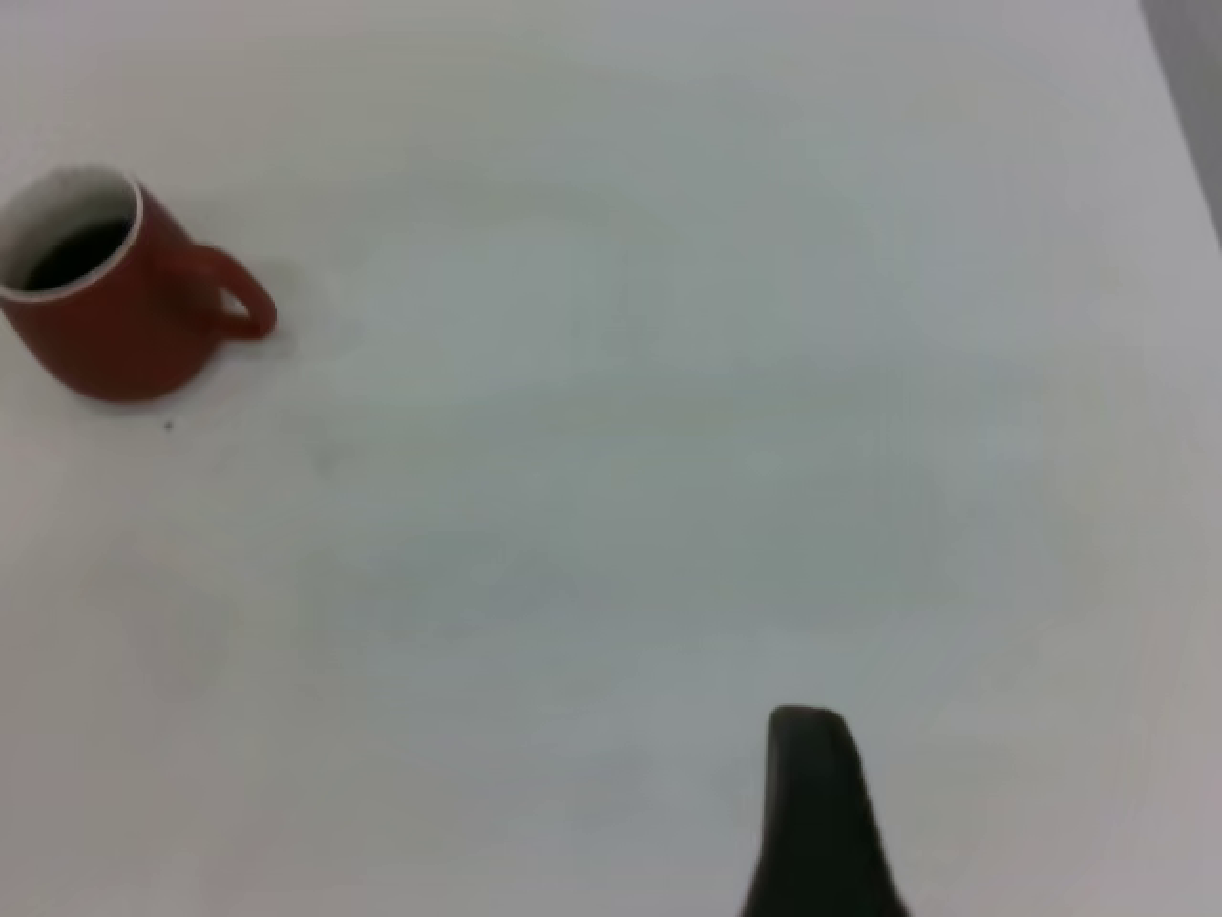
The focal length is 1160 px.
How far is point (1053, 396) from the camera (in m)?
0.544
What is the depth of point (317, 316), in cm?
61.2
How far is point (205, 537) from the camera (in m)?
0.556
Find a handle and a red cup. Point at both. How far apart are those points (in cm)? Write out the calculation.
Handle: pixel (201, 262), depth ≈ 56.3 cm
Red cup: pixel (125, 323), depth ≈ 55.8 cm
Difference in the image plane ≈ 4.6 cm
Depth difference = 56.3 - 55.8 = 0.5 cm
Total distance = sqrt(difference in the image plane^2 + depth difference^2) = sqrt(4.6^2 + 0.5^2) = 4.6 cm
